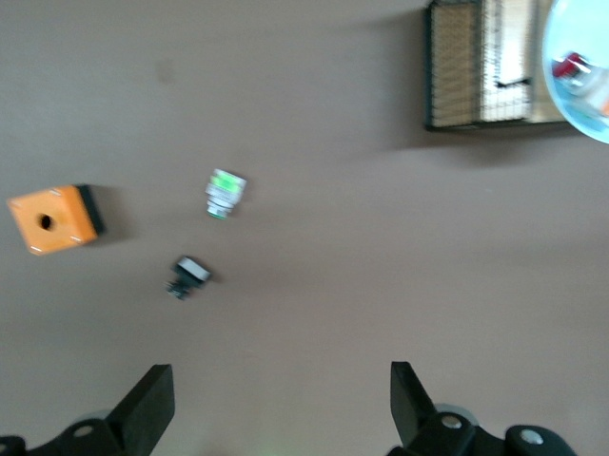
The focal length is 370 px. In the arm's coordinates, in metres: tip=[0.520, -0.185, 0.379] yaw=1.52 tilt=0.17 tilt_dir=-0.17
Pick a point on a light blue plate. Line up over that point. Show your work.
Light blue plate: at (578, 23)
Going straight down, the gripper lands at: (305, 208)
Gap right in the picture ≈ 0.252 m
Gap up in the picture ≈ 0.195 m
Picture right, in the arm's axes = (cos(yaw), sin(yaw)) = (cos(1.52), sin(1.52)) = (0.051, 0.999)
Picture up, in the arm's axes = (-sin(yaw), cos(yaw)) = (-0.999, 0.051)
Move = gap right × picture right + gap up × picture up = 0.252 × (0.051, 0.999) + 0.195 × (-0.999, 0.051) = (-0.182, 0.262) m
Goal = tip + move = (0.520, -0.185) + (-0.182, 0.262) = (0.338, 0.077) m
Distance to move = √((-0.182)² + 0.262²) = 0.319 m
Lined up before moving (within 0.02 m)? 0.319 ≥ 0.02, so no
